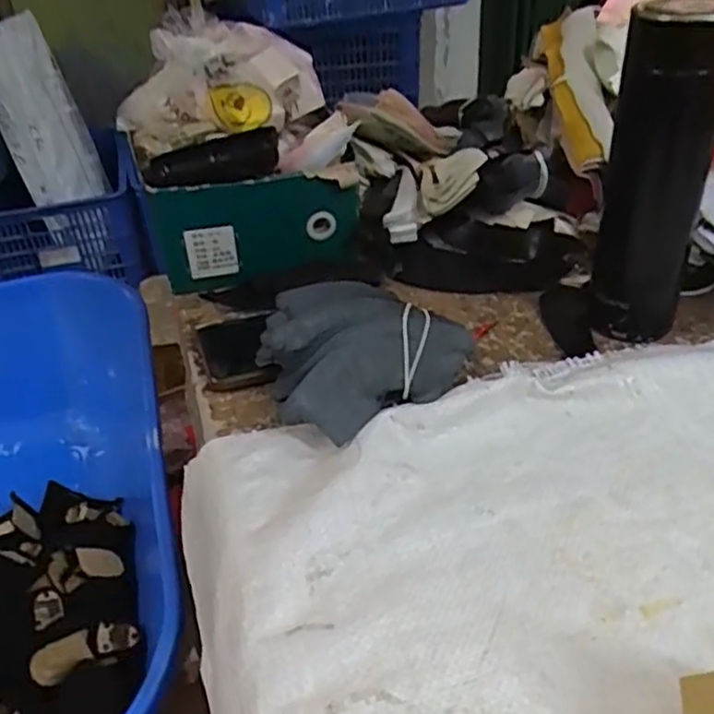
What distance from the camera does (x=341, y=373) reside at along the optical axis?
44.0cm

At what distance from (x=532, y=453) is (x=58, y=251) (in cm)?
172.8

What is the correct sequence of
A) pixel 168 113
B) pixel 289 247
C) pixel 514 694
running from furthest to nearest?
pixel 168 113 > pixel 289 247 > pixel 514 694

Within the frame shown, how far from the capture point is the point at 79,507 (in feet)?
2.22

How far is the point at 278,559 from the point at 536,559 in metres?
0.14

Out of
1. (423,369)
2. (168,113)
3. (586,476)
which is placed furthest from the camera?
(168,113)

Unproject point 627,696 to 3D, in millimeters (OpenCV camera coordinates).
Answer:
(120, 150, 309)

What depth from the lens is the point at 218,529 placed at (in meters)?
0.41

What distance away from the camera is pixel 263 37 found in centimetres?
70.7

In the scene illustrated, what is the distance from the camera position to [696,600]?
34.7 centimetres

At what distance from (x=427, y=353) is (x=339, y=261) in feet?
0.67

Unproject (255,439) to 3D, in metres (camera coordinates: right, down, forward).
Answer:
(-0.065, 0.053, 0.448)

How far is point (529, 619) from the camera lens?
1.118ft

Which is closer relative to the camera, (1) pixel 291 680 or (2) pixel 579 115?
(1) pixel 291 680

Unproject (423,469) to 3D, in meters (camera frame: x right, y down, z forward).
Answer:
(0.040, 0.067, 0.420)

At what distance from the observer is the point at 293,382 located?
43.1 cm

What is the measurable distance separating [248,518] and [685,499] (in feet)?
0.82

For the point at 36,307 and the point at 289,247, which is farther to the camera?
the point at 36,307

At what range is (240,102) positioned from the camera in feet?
2.23

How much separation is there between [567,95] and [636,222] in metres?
0.22

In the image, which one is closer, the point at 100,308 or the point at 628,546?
the point at 628,546

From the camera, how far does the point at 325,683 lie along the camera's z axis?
0.32 meters
